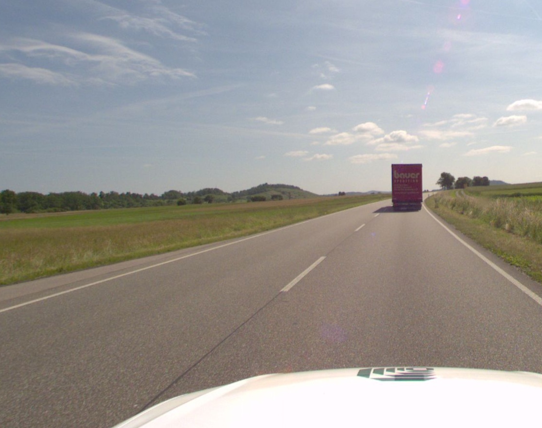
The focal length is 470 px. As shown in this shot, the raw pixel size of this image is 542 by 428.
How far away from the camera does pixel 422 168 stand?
118 feet

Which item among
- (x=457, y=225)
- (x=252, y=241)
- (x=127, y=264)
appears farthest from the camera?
(x=457, y=225)

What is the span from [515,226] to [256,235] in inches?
405

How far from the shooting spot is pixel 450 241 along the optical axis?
13680 millimetres

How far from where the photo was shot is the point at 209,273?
1008 cm

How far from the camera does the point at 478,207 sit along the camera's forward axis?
85.2 ft

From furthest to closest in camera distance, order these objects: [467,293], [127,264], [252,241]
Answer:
[252,241]
[127,264]
[467,293]

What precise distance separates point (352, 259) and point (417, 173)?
2788 cm

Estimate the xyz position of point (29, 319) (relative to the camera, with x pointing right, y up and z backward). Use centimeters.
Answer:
(-299, -133, -718)

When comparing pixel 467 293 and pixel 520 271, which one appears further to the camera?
pixel 520 271

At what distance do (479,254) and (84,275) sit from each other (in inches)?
344

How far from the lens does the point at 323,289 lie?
7580 mm

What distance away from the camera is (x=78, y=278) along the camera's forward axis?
10.9 m

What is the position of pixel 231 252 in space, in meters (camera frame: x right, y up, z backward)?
(-0.93, -1.04, -13.75)

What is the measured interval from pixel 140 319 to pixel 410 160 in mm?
33037

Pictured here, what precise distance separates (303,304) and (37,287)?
570 cm

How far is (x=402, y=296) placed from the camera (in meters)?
6.75

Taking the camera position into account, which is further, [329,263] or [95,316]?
[329,263]

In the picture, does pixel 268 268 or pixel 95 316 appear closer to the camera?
pixel 95 316

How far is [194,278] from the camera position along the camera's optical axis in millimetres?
9615

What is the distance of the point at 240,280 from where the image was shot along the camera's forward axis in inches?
348

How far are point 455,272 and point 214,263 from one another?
18.3 ft

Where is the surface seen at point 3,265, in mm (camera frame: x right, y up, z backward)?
(-8786, -1699, -19167)
